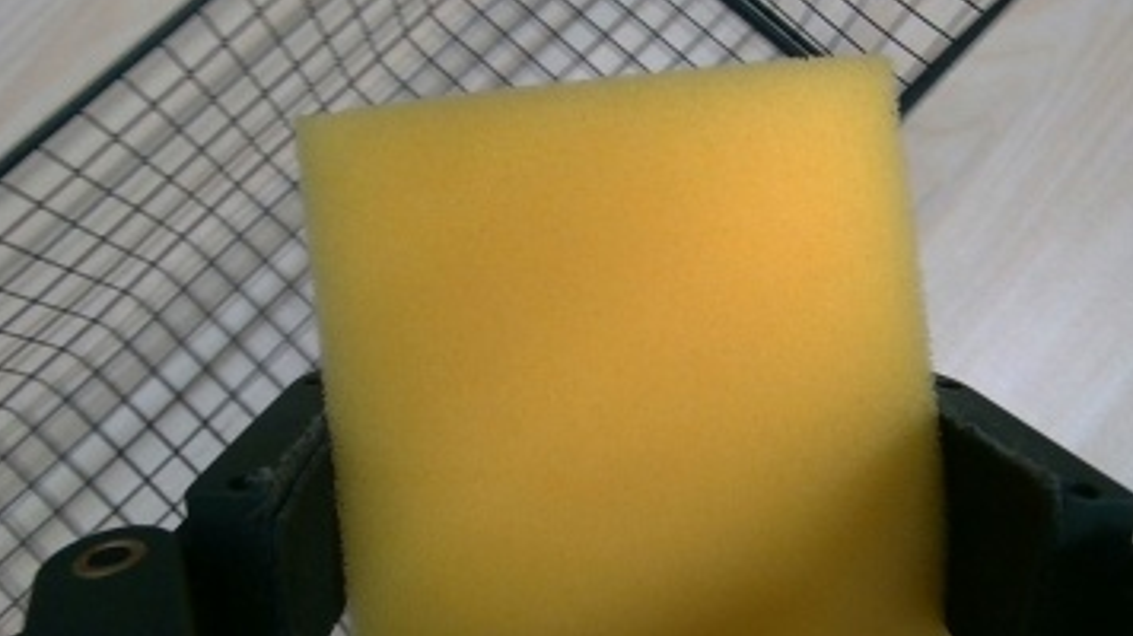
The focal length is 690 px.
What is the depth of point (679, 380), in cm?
6.9
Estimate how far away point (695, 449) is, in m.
0.070
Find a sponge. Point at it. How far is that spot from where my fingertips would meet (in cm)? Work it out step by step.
Where the fingertips would meet: at (622, 395), depth ≈ 11.2 cm
Sponge: at (628, 364), depth ≈ 6.9 cm
Ahead = object depth - fingertip depth = 6.9 - 11.2 = -4.3 cm
Right of the fingertips ≈ -0.4 cm
Down from the fingertips ≈ -0.6 cm
Total distance = sqrt(ahead^2 + right^2 + down^2) = sqrt((-4.3)^2 + (-0.4)^2 + (-0.6)^2) = 4.4 cm
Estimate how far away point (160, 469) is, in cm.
22.4
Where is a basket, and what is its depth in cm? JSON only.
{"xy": [103, 329], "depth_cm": 23.1}
